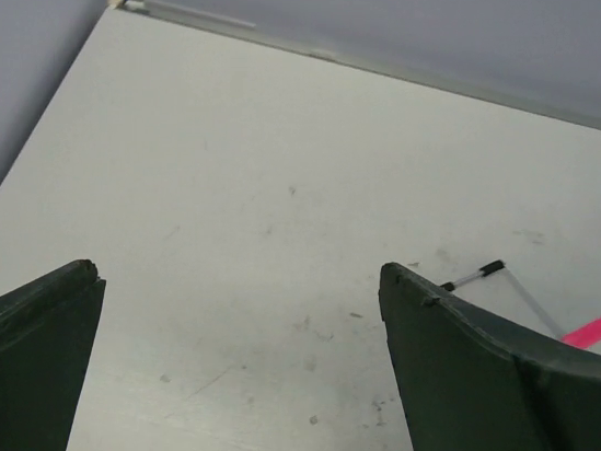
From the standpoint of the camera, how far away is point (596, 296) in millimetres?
547

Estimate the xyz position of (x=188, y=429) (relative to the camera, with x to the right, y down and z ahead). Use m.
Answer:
(-0.096, 0.174, 0.398)

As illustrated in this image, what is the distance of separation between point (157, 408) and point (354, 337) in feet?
0.64

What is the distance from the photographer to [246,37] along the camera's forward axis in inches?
26.00

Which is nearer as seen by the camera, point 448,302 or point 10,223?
point 448,302

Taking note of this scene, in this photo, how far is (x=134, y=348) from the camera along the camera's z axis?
1.376ft

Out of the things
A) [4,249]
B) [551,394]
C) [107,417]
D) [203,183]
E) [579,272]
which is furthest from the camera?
[579,272]

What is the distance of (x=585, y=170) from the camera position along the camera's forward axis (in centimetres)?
64.2

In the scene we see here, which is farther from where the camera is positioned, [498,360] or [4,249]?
[4,249]

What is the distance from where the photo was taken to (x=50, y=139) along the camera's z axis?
50.6 cm

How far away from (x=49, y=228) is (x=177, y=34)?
32.4cm

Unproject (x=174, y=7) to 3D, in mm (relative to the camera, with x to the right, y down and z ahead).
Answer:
(-181, -314, 660)

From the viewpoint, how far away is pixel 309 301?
478 mm

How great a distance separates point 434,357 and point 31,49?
0.57 m

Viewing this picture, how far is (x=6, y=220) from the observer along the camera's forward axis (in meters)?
0.45

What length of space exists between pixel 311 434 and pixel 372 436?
2.16 inches

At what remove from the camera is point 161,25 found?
629mm

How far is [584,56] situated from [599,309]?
1.081ft

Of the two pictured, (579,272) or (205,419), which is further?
(579,272)

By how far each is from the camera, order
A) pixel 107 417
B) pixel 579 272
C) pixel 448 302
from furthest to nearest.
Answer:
pixel 579 272 → pixel 107 417 → pixel 448 302

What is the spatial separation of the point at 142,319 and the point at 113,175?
0.17m

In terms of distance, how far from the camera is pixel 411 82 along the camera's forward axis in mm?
674

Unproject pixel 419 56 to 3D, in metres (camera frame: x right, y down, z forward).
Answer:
(0.166, -0.238, 0.680)
